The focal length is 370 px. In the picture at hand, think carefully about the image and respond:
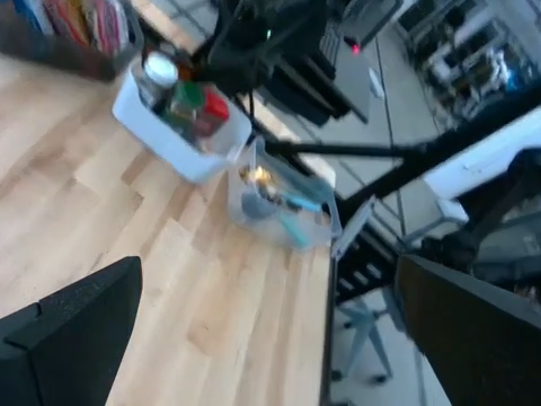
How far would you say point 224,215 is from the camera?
0.58m

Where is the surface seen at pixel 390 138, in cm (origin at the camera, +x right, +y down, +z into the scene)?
(125.2, -68.3, 398.0)

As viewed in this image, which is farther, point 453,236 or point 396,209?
point 396,209

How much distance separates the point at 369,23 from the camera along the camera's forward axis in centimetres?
180.5

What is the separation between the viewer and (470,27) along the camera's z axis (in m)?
4.85

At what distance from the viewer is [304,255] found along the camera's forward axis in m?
0.68

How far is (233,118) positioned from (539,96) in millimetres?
476

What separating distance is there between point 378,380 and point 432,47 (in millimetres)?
4644

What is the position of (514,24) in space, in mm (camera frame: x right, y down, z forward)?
(2857, -2105, 4561)

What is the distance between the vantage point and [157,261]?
452mm

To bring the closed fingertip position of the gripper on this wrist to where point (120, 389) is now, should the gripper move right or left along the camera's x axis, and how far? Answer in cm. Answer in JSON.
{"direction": "left", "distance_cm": 14.9}

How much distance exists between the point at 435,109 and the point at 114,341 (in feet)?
19.03

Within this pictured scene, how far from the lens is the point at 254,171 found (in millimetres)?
569

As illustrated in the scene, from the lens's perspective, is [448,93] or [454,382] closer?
[454,382]

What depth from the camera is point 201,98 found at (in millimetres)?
504

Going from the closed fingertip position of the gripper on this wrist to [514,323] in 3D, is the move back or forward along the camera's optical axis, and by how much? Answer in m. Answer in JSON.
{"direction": "back", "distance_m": 0.039}

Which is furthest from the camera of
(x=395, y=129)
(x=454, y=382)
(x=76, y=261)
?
(x=395, y=129)

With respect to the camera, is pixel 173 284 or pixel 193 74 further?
pixel 193 74

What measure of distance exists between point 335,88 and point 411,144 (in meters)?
0.48

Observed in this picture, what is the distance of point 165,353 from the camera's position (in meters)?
0.40

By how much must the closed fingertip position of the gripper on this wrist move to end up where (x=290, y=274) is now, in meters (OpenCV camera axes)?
(0.032, 0.101, 0.516)

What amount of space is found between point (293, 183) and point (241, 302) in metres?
0.31

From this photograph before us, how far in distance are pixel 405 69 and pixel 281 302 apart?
5.43 meters

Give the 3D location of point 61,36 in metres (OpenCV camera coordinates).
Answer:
(-0.279, -0.222, 0.462)

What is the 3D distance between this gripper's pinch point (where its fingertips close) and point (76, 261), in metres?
0.35

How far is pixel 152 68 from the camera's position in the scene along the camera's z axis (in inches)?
18.48

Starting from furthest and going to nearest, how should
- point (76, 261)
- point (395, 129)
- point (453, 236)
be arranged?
1. point (395, 129)
2. point (453, 236)
3. point (76, 261)
